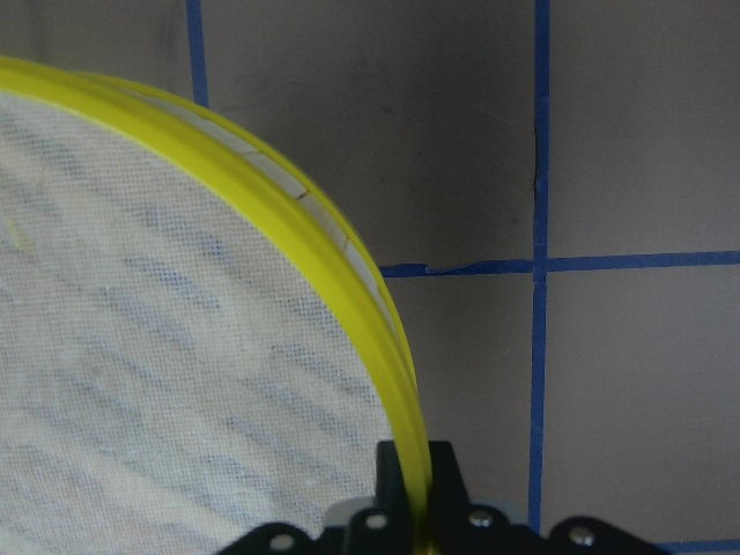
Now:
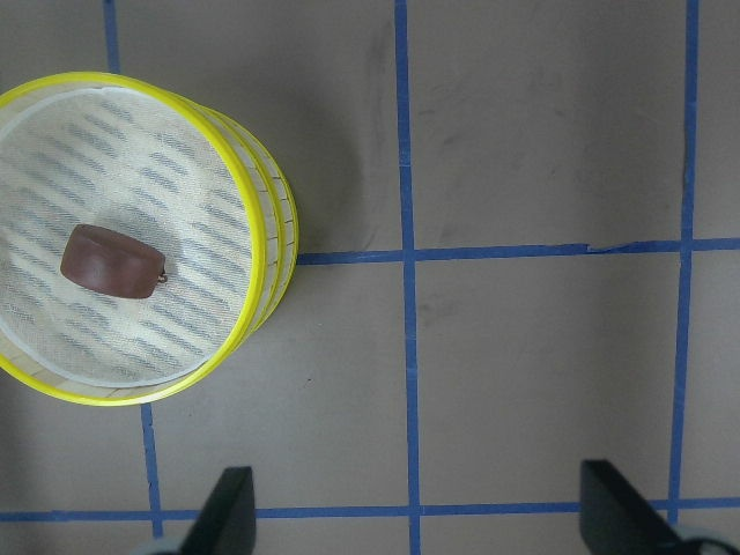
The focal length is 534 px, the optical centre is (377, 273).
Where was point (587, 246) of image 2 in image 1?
[425, 267]
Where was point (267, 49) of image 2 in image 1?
[36, 32]
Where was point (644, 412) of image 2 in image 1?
[497, 454]
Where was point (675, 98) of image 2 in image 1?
[523, 93]
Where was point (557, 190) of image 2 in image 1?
[388, 201]
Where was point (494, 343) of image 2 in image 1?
hidden
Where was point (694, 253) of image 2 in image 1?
[549, 274]
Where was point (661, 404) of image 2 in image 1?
[517, 445]
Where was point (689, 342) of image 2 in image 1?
[546, 376]
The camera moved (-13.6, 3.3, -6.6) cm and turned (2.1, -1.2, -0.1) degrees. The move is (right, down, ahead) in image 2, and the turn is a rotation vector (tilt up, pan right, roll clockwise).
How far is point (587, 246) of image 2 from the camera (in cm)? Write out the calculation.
Match in image 1: (425, 267)
Lens distortion: small
With the camera's turn undone = (425, 267) rotated by (-2.1, 1.2, 0.1) degrees = (436, 287)
Parallax in x = 436 - 587 = -151 px
Pixels from centre = 436 - 377 = 59 px
Depth = (focal length × move right - pixels from centre × move ahead) / parallax = (534 × (-13.6) - 59 × (-6.6)) / (-151) = (-7262.4 - (-389.4)) / (-151) = -6873 / (-151) = 45.5 cm
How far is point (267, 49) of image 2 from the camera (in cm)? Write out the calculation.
Match in image 1: (36, 32)
Lens distortion: small
With the camera's turn undone = (36, 32) rotated by (-2.1, 1.2, 0.1) degrees = (57, 58)
Parallax in x = 57 - 267 = -210 px
Pixels from centre = 57 - 377 = -320 px
Depth = (focal length × move right - pixels from centre × move ahead) / parallax = (534 × (-13.6) - (-320) × (-6.6)) / (-210) = (-7262.4 - 2112) / (-210) = -9374.4 / (-210) = 44.6 cm
